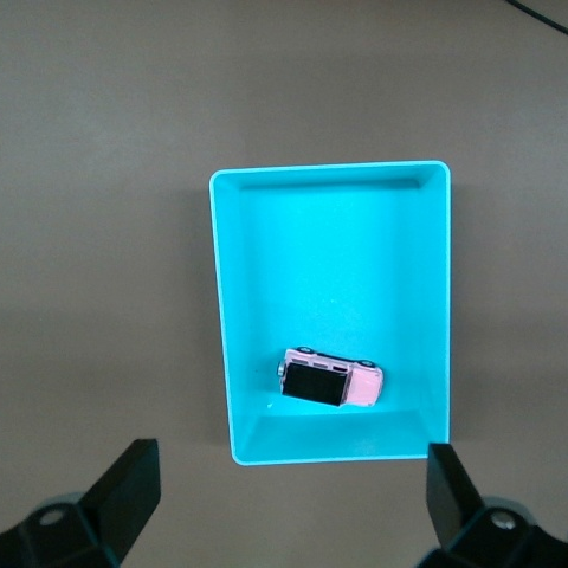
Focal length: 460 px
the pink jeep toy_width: 5.7 centimetres
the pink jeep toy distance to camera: 53.7 centimetres
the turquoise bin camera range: 56.0 centimetres
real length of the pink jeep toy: 12.7 centimetres
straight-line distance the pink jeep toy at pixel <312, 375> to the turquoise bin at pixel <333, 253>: 14.8 centimetres
